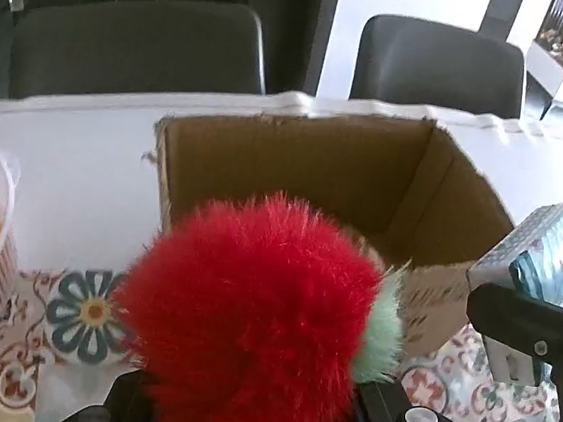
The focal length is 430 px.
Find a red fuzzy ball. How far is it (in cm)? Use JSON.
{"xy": [244, 310], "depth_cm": 8.3}
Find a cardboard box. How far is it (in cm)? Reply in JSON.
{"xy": [396, 180], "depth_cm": 38.6}
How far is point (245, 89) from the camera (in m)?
0.609
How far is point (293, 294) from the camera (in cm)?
8.6
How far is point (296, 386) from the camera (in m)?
0.083
